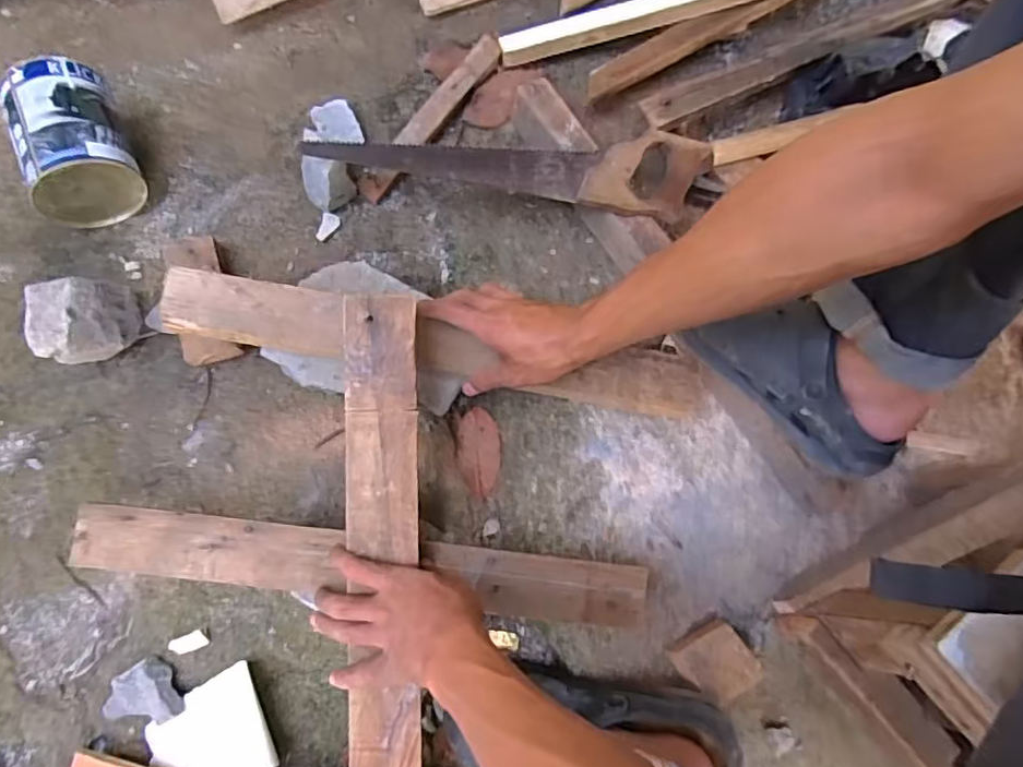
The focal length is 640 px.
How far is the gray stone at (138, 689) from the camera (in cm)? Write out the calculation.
Endpoints: (103, 703), (184, 702)
Real size ≈ 7.8 cm
Size in the image = √((184 - 103)² + (703 - 702)²) = 81 px
Distance = focal length · real size / size in the image = 640 · 7.8 / 81 = 61.6 cm
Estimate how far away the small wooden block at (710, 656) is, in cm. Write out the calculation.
Endpoints: (689, 630), (744, 697)
Real size ≈ 8.5 cm
Size in the image = √((744 - 689)² + (697 - 630)²) = 87 px
Distance = focal length · real size / size in the image = 640 · 8.5 / 87 = 62.5 cm
